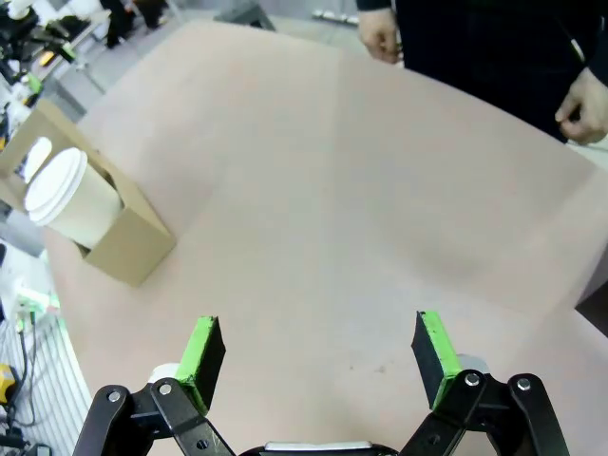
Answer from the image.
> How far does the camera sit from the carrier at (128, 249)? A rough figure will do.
~367 mm
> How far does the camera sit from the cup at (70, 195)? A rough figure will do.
~320 mm
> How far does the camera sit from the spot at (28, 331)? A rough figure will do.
~614 mm
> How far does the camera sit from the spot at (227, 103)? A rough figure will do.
~513 mm
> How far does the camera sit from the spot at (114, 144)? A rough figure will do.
~594 mm
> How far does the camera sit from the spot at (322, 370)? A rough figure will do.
~287 mm
